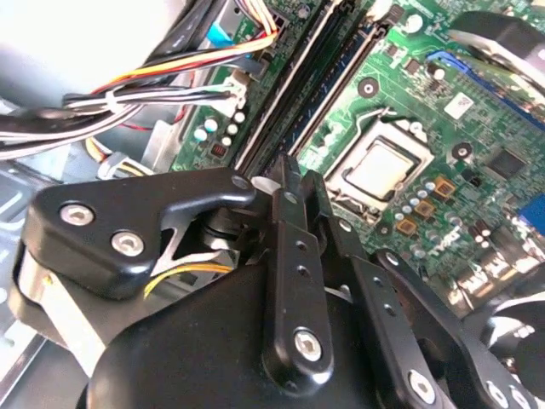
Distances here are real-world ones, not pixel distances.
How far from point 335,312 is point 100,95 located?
0.447ft

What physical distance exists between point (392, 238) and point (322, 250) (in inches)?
6.08

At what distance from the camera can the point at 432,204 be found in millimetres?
229

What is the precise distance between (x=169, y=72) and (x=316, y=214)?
90 mm

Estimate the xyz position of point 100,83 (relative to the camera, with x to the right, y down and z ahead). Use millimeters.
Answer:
(-113, -78, 220)

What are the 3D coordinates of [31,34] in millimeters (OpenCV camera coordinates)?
(-145, -102, 202)

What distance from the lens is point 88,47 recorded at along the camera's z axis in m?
0.207

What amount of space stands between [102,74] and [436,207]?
0.243m

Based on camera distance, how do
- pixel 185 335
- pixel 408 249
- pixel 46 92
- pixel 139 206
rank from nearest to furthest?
pixel 185 335 → pixel 139 206 → pixel 46 92 → pixel 408 249

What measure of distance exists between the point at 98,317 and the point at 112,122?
0.408 ft

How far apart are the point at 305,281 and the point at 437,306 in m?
0.052

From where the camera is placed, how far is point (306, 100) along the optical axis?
19.7cm

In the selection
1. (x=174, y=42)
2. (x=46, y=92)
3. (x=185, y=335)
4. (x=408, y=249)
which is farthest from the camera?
(x=408, y=249)

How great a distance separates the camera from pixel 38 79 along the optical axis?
217mm

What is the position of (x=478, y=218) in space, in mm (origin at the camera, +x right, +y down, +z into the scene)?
(149, 12, 240)

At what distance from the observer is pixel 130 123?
231 millimetres

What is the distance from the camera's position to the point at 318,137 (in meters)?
0.215

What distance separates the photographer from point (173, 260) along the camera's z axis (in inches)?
4.00

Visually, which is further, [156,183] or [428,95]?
[428,95]

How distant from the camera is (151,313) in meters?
0.067

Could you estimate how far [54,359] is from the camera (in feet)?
0.712

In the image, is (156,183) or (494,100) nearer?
(156,183)

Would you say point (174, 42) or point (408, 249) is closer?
point (174, 42)
